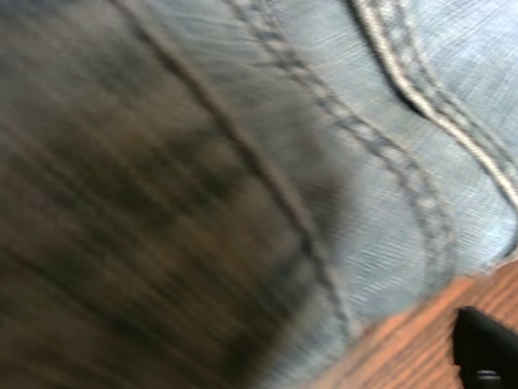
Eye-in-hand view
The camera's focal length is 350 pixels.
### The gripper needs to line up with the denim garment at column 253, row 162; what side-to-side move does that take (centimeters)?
1.4 centimetres left

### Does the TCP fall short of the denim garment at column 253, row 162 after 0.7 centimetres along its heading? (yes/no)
yes

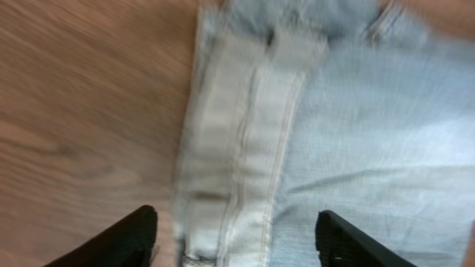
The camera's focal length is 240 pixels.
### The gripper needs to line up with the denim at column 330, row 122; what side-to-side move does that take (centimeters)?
7.8 centimetres right

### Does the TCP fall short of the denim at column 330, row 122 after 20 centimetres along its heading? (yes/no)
no

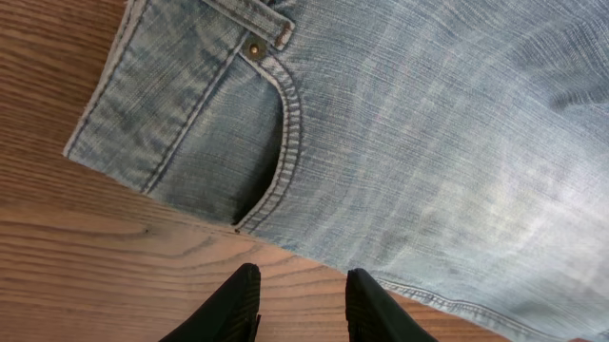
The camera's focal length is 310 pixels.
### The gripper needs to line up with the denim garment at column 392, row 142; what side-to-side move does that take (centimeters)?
5.2 centimetres right

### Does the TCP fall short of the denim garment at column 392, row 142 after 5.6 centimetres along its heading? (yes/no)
yes

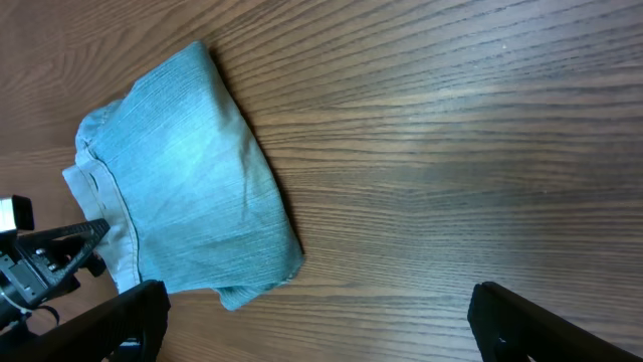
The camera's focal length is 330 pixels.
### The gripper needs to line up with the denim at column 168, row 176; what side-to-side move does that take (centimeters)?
16.7 centimetres left

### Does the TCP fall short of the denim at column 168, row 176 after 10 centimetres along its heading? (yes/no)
yes

